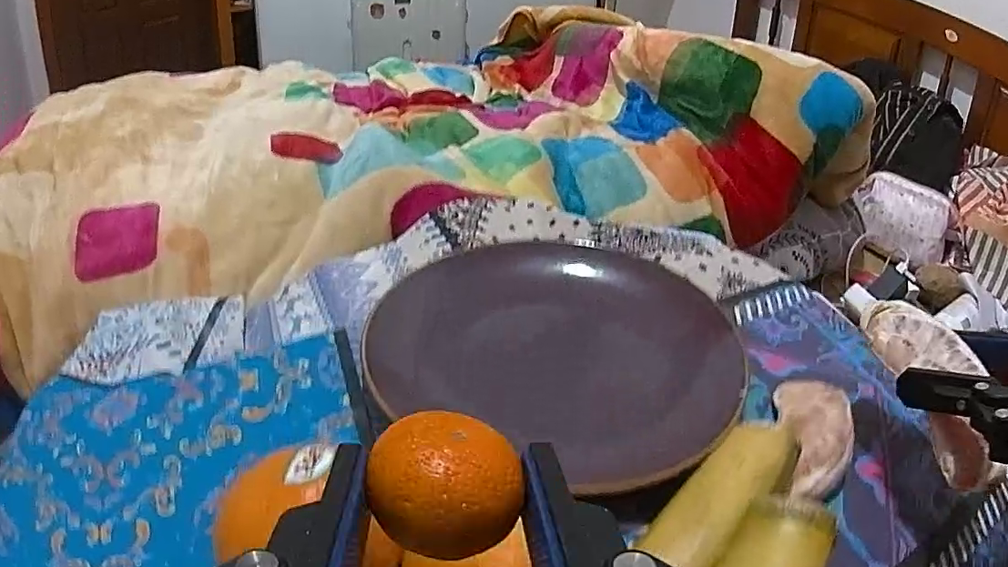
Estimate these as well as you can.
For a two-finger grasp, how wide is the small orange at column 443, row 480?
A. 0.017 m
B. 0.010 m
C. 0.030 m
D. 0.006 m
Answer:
C
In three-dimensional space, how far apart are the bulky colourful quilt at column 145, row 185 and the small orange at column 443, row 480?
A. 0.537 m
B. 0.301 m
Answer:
A
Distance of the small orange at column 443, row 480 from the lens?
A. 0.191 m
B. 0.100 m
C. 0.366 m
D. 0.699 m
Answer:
B
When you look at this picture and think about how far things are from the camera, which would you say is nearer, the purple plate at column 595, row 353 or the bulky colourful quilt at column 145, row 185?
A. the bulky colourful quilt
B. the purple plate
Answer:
B
